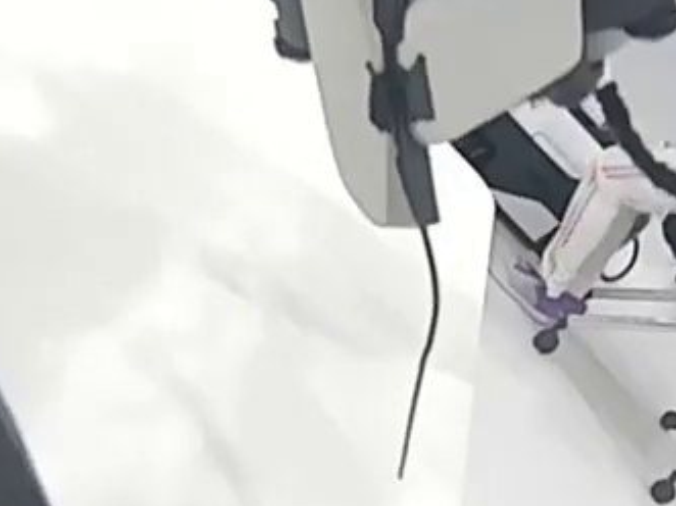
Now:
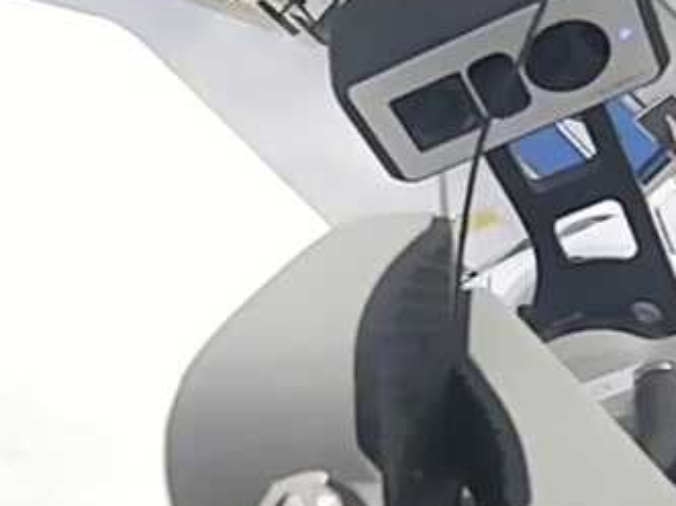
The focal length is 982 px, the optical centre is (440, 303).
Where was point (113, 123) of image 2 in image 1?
out of view
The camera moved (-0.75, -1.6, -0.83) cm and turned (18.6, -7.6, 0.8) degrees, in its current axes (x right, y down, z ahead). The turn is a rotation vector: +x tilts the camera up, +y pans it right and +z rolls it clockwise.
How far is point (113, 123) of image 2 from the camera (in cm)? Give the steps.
In image 1: out of view, so can't triangulate
Estimated depth ≈ 62.6 cm
